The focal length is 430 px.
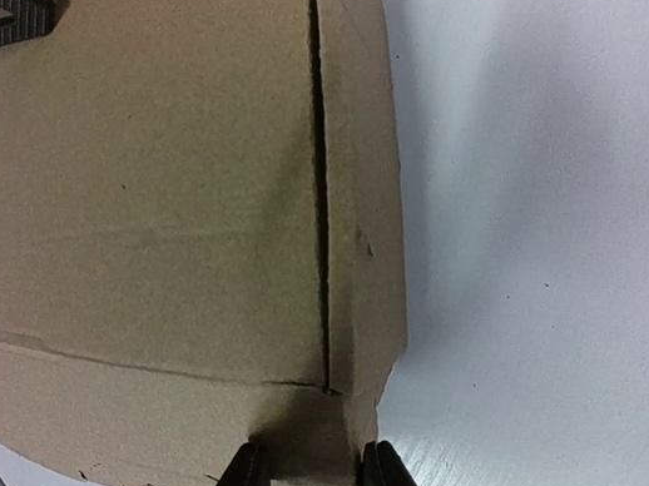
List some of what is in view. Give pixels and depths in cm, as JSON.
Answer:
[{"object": "slit", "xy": [318, 193], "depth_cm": 8.1}]

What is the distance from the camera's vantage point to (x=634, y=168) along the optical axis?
0.11 m

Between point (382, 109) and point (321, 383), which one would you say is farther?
point (382, 109)

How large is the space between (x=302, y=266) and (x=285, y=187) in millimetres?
16

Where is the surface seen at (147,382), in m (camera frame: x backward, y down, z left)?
(-0.097, 0.035, 0.044)

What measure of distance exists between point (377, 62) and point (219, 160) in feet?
0.20

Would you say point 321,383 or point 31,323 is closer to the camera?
point 321,383

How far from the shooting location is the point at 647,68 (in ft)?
0.35

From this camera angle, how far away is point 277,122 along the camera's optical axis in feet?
0.28

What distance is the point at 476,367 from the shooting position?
0.12 metres

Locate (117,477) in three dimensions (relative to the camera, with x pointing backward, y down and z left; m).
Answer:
(-0.116, 0.077, 0.068)

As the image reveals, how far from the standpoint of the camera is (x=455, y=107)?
0.429 feet

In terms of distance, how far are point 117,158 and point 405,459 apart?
5.01 inches

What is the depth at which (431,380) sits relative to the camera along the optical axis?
12.9cm

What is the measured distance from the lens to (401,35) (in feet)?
0.45

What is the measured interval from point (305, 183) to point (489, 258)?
71 mm

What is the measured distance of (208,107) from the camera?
91 mm

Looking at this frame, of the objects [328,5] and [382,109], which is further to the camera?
[382,109]
